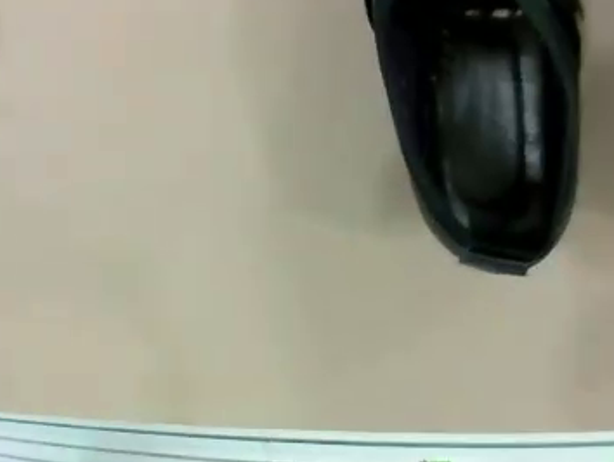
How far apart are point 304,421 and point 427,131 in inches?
9.07

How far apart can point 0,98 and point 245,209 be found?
0.617 ft

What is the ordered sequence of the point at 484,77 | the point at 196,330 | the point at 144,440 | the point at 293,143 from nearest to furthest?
the point at 484,77
the point at 293,143
the point at 196,330
the point at 144,440

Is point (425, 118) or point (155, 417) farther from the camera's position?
point (155, 417)

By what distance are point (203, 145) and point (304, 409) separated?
17.5 centimetres

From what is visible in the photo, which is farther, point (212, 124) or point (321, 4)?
point (212, 124)

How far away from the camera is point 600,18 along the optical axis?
0.877 feet

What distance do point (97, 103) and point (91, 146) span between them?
0.094 feet

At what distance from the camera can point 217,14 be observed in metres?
0.32

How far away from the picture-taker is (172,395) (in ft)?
1.37

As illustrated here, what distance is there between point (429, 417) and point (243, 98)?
21.4 cm

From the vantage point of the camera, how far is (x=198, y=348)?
39.9cm

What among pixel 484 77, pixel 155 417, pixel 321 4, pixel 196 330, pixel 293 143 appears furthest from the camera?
pixel 155 417

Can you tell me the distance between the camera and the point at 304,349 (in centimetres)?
37.5

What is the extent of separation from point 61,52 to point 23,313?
0.20m

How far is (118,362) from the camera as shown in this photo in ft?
1.39

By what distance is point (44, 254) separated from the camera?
0.41m

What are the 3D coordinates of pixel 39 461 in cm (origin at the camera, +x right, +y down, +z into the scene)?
(-33.8, 28.8, 71.0)

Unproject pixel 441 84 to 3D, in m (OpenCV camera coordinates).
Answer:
(0.051, -0.055, 0.229)

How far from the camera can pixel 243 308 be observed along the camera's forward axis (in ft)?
1.24

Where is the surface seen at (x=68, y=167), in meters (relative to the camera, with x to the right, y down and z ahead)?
(-0.152, -0.043, 0.385)

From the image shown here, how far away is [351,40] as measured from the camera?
30.9 centimetres

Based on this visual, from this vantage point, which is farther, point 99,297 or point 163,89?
point 99,297
